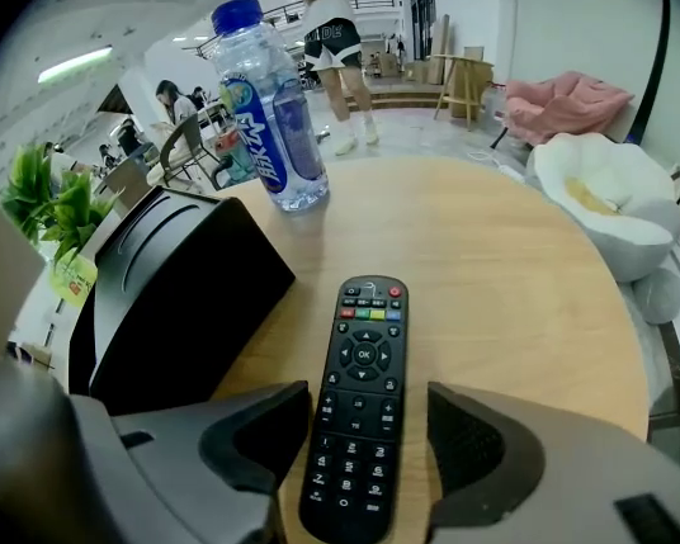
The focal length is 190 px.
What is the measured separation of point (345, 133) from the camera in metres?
1.736

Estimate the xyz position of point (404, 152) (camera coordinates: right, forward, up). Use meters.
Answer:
(0.451, 1.264, 0.891)

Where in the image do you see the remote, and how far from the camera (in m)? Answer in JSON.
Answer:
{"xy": [363, 337], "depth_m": 0.119}

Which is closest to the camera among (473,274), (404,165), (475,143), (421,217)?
(473,274)

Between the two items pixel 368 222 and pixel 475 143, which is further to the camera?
pixel 475 143

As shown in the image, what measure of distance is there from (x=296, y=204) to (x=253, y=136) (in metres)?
0.081

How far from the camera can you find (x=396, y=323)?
111mm

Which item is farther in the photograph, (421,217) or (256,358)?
(421,217)

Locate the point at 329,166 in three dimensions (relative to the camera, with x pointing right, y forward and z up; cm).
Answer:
(-1.8, 26.4, 15.3)

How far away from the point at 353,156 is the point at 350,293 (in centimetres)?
150.6

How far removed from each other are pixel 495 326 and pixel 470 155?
161.4 cm

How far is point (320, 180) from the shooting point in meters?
0.200

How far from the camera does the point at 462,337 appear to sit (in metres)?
0.103

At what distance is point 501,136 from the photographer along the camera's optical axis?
1.048 metres

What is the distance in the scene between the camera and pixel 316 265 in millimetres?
166

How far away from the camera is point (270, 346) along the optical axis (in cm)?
13.4

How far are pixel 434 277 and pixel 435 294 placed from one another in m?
0.015

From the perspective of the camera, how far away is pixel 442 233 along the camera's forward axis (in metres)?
0.153

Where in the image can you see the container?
(170, 285)
